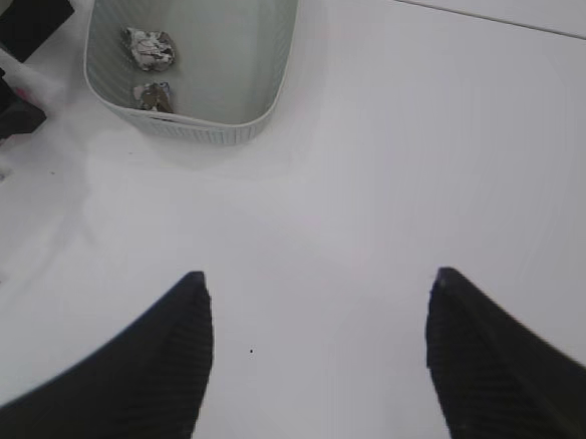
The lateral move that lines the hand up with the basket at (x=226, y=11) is 8 cm to the left.
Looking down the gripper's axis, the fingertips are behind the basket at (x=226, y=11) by 43 cm.
